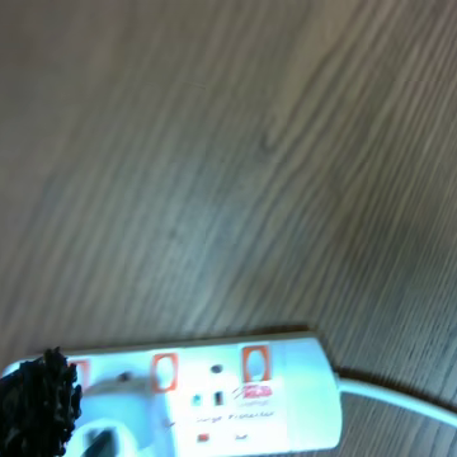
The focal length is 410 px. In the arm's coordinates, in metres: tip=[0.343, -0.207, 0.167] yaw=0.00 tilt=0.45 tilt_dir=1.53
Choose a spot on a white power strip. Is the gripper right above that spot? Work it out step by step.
White power strip: pixel (224, 397)
Where the gripper would land: (278, 287)
Offset right in the image ≈ -0.031 m
Offset up in the image ≈ -0.062 m
Image right, in the arm's axes = (cos(yaw), sin(yaw)) = (cos(0.00), sin(0.00)) = (1.000, 0.000)
Image up, in the arm's axes = (-sin(yaw), cos(yaw)) = (0.000, 1.000)
Move = offset right * image right + offset up * image up = -0.031 * (1.000, 0.000) + (-0.062) * (0.000, 1.000) = (-0.031, -0.062) m
Target = tip + move = (0.343, -0.207) + (-0.031, -0.062) = (0.312, -0.269) m
Length of the move = sqrt((-0.031)^2 + (-0.062)^2) = 0.069 m
Lined up (within 0.02 m)? 0.069 >= 0.02, so no
